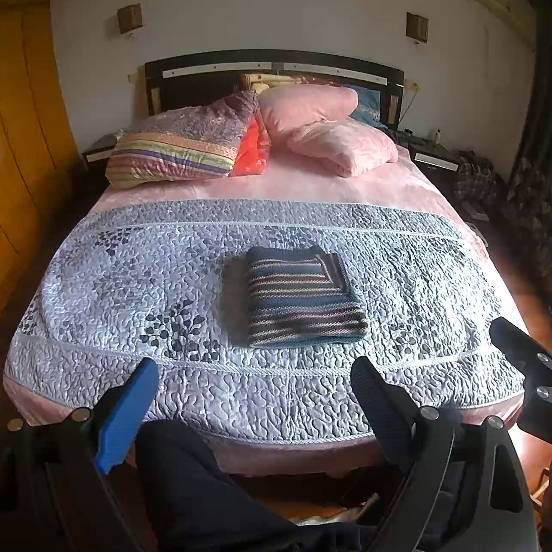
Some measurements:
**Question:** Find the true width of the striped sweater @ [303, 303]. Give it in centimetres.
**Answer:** 23.5 centimetres

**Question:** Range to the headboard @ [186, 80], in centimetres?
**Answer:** 142.9 centimetres

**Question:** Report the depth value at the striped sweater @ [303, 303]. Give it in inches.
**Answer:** 22.1 inches

